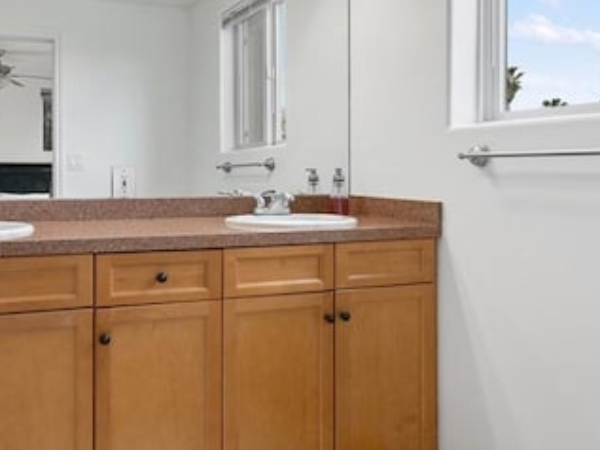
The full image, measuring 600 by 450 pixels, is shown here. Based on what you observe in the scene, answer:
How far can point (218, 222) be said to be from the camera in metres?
2.25

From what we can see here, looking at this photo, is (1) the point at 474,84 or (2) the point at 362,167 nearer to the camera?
(1) the point at 474,84

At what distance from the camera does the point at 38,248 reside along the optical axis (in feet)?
5.09

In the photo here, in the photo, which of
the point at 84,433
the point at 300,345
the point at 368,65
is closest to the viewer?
the point at 84,433

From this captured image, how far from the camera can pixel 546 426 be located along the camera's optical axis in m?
1.91

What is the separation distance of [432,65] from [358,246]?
0.66 m

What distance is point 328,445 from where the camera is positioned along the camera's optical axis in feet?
6.73

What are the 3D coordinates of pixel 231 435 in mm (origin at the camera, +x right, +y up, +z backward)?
(-210, -620, -1889)

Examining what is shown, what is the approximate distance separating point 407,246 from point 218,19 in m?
1.14

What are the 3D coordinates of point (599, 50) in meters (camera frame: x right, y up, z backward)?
(0.77, 0.47, -1.79)

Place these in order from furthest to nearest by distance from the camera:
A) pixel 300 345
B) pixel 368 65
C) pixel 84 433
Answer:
1. pixel 368 65
2. pixel 300 345
3. pixel 84 433

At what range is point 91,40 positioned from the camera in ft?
7.17

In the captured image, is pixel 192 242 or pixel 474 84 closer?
pixel 192 242

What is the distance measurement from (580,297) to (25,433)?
148 centimetres

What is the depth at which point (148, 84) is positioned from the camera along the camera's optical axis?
2.30 metres

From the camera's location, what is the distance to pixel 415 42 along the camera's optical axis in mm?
2238

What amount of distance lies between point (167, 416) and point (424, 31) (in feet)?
4.94

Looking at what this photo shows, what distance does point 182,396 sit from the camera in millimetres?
1805

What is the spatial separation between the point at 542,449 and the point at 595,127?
89 cm

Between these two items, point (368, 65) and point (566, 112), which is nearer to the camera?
point (566, 112)

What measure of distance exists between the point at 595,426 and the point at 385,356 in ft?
1.95

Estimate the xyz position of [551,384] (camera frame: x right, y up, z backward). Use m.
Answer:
(0.66, -0.42, -1.88)

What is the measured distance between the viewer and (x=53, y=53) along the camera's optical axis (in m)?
2.12
